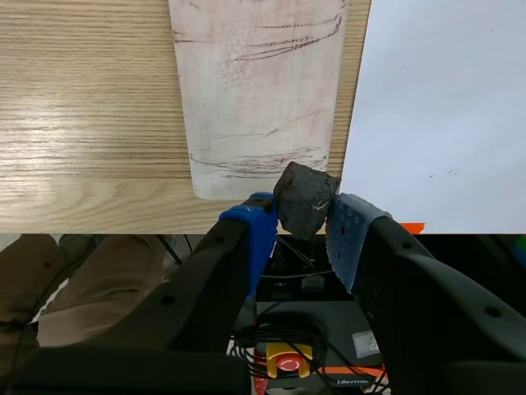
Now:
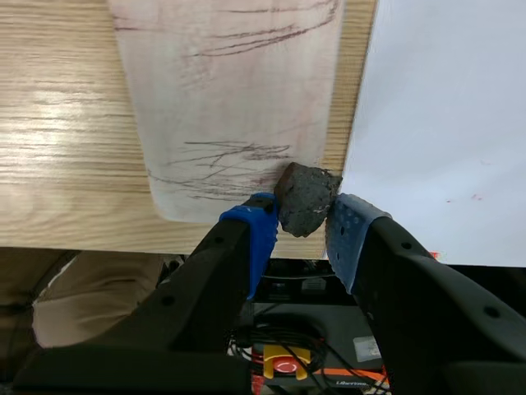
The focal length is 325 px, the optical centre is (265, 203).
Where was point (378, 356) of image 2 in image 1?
[377, 351]
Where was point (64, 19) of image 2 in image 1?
[129, 35]
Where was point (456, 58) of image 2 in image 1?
[429, 59]
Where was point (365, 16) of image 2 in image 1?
[359, 29]
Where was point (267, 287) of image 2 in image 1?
[268, 286]
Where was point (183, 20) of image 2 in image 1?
[227, 34]
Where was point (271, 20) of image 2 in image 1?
[293, 33]
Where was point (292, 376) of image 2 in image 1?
[295, 374]
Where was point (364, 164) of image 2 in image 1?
[362, 146]
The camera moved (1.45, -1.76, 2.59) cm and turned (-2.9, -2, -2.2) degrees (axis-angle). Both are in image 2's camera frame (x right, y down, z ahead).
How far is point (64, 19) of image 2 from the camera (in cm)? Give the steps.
Match in image 1: (129, 35)
Lens distortion: small
With the camera's turn undone = (129, 35) rotated by (2.9, 2, 2.2) degrees = (145, 11)
Parallax in x = 145 - 64 = 81 px
Pixels from centre = 145 - 265 = -120 px
Depth = (focal length · move right - pixels from centre · move ahead) / parallax = (325 · 1.45 - (-120) · 2.59) / 81 = (471.25 - (-310.8)) / 81 = 782.05 / 81 = 9.7 cm
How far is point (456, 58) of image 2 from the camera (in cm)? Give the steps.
Match in image 1: (429, 59)
Lens distortion: small
With the camera's turn undone = (429, 59) rotated by (2.9, 2, 2.2) degrees = (454, 43)
Parallax in y = 43 - 58 = -15 px
Pixels from centre = 43 - 203 = -160 px
Depth = (focal length · move down - pixels from centre · move ahead) / parallax = (325 · (-1.76) - (-160) · 2.59) / (-15) = (-572 - (-414.4)) / (-15) = -157.6 / (-15) = 10.5 cm
